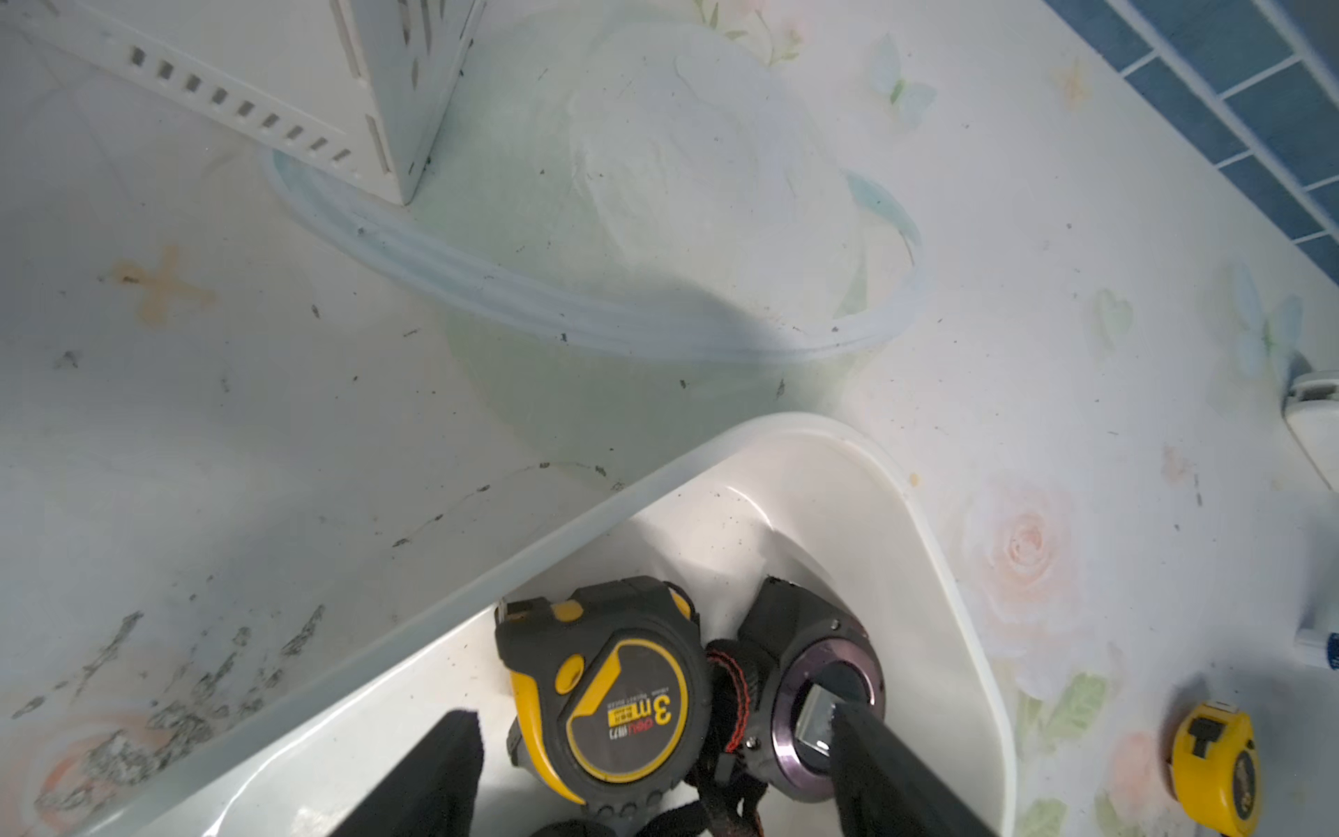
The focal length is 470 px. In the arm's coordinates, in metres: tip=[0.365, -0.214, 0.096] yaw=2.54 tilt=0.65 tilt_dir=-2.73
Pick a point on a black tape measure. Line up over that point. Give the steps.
Black tape measure: pixel (602, 655)
Spot straight below the gripper: (594, 639)
Error right in the picture ≈ 0.003 m
Error up in the picture ≈ -0.004 m
Picture right, in the arm's axes = (cos(yaw), sin(yaw)) = (cos(2.54), sin(2.54)) = (-0.824, 0.566)
Picture up, in the arm's axes = (-sin(yaw), cos(yaw)) = (-0.566, -0.824)
Move = error right * picture right + error up * picture up = 0.003 * (-0.824, 0.566) + (-0.004) * (-0.566, -0.824) = (0.000, 0.005) m
New position = tip + move = (0.365, -0.214) + (0.000, 0.005) = (0.365, -0.209) m
Length of the move = sqrt(0.000^2 + 0.005^2) = 0.005 m
Lined up to begin with (within 0.02 m)? 0.005 < 0.02, so yes
